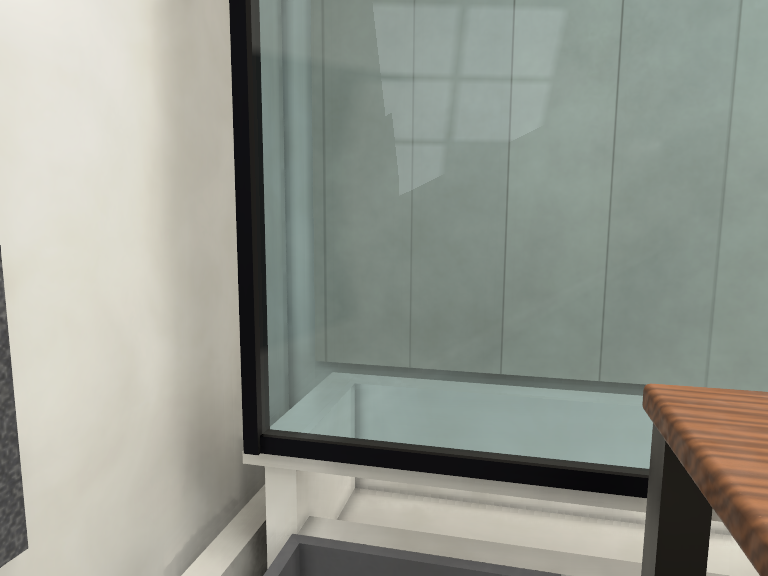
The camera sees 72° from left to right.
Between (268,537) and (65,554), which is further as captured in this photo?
(268,537)

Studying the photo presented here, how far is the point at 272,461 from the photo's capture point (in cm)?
120.1

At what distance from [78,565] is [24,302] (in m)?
0.52

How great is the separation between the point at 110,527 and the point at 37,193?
67.5cm

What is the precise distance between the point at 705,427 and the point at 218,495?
1.31 m

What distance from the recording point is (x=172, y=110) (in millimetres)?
1223

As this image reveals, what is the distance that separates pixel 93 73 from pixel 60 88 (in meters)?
0.09

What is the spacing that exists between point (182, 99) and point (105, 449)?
2.630 feet

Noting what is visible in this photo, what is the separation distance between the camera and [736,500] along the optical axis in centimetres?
42.0

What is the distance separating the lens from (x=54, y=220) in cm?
91.7

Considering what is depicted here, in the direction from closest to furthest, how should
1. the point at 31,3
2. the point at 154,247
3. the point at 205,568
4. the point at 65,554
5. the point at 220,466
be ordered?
the point at 31,3 < the point at 65,554 < the point at 154,247 < the point at 205,568 < the point at 220,466

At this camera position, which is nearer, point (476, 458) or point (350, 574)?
point (476, 458)

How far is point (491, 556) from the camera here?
1189 millimetres

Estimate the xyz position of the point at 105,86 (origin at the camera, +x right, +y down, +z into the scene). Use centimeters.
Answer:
(-53.8, -38.9, 102.0)

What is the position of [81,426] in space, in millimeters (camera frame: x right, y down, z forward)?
(-568, 260, 992)

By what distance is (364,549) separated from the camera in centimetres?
117.9

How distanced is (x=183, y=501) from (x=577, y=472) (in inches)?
37.16

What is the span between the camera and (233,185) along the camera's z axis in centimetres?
150.5

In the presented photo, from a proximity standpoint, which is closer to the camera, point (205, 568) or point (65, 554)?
point (65, 554)

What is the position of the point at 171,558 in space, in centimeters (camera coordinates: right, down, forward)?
(-51.6, 65.6, 128.2)

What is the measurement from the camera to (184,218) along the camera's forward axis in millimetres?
1283

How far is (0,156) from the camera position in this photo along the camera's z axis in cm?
81.6

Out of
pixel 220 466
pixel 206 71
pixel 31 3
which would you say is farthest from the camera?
pixel 220 466
